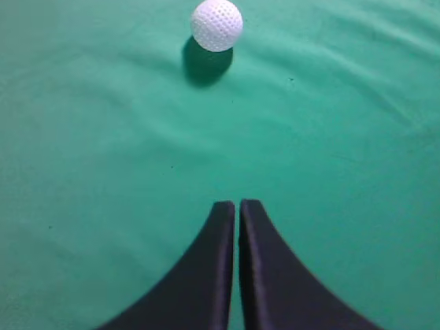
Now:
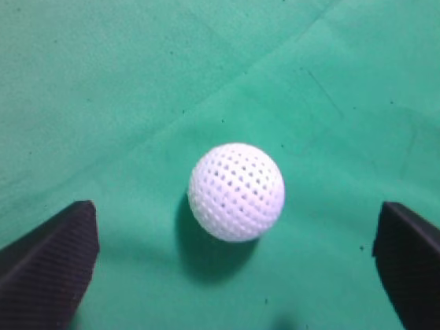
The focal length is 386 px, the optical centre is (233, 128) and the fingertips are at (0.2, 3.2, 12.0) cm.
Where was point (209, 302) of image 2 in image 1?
[198, 97]
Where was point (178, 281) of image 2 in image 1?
[180, 83]
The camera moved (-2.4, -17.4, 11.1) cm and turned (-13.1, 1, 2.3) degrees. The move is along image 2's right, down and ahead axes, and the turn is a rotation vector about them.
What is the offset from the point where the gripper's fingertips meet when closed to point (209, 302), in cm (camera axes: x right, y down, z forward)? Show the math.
Same point in image 1: (198, 97)
Lens distortion: small
Corrected for the turn = (198, 97) rotated by (13.1, -1, -2.3) degrees = (186, 6)
Shift in y = 6 − 302 = -296 px
Pixels from centre = 6 − 128 = -122 px
Depth = (focal length × move down − pixels from centre × move ahead) / shift = (386 × (-17.4) − (-122) × 11.1) / (-296) = (-6716.4 − (-1354.2)) / (-296) = -5362.2 / (-296) = 18.1 cm
Right of the camera = (x − centre x) × depth / focal length = (209 − 233) × 18.1 / 386 = -1.1 cm
Down from the camera = (y − centre y) × depth / focal length = (302 − 128) × 18.1 / 386 = 8.2 cm
Offset = (right, down, depth) − fingertips = (-1.1, 8.2, 18.1) − (0.2, 3.2, 12.0) = (-1.3, 5.0, 6.1) cm
Between the fingers? no
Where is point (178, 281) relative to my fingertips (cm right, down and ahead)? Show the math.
Same point in image 1: (180, 83)
Lens distortion: small
Corrected for the turn = (180, 83) rotated by (13.1, -1, -2.3) degrees = (166, -8)
Shift in y = -8 − 281 = -289 px
Pixels from centre = -8 − 128 = -136 px
Depth = (focal length × move down − pixels from centre × move ahead) / shift = (386 × (-17.4) − (-136) × 11.1) / (-289) = (-6716.4 − (-1509.6)) / (-289) = -5206.8 / (-289) = 18.0 cm
Right of the camera = (x − centre x) × depth / focal length = (178 − 233) × 18.0 / 386 = -2.6 cm
Down from the camera = (y − centre y) × depth / focal length = (281 − 128) × 18.0 / 386 = 7.1 cm
Offset = (right, down, depth) − fingertips = (-2.6, 7.1, 18.0) − (0.2, 3.2, 12.0) = (-2.8, 3.9, 6.0) cm
Between the fingers? no
